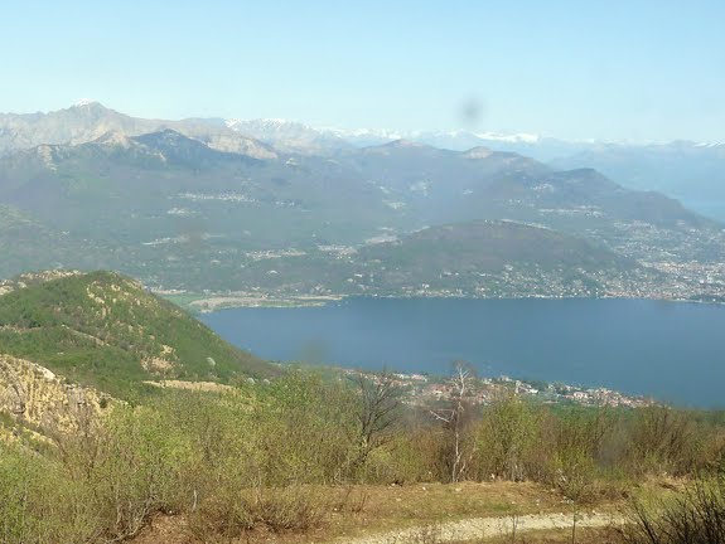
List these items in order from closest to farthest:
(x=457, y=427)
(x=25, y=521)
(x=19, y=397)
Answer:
(x=25, y=521)
(x=457, y=427)
(x=19, y=397)

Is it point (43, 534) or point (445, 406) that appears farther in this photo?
point (445, 406)

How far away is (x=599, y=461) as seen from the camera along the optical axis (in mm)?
29354

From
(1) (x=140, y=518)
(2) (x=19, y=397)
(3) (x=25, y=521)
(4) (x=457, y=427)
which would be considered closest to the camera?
(3) (x=25, y=521)

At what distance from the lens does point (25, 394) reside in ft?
196

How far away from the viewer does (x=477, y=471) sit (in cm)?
2851

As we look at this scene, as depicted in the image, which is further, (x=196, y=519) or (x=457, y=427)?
(x=457, y=427)

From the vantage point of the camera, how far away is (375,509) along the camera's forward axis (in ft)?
68.2

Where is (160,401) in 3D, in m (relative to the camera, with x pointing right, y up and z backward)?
(-8.21, -5.28, -25.45)

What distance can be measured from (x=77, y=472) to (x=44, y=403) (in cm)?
4771

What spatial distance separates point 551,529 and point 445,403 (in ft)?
41.9

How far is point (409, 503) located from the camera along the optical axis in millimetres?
21443

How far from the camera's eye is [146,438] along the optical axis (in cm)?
1984

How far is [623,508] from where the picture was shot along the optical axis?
21.6m

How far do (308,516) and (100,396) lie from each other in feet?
155

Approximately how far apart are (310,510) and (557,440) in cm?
1507

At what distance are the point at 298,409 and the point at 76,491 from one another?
10.7 m

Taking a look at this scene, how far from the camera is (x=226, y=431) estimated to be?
896 inches

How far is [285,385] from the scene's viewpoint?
28797mm

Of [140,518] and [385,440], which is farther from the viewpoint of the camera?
[385,440]

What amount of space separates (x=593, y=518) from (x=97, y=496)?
48.6 feet

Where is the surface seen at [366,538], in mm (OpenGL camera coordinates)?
(4, -7451, -18331)

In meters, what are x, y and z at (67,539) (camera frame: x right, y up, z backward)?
(-7.50, -6.83, -15.72)
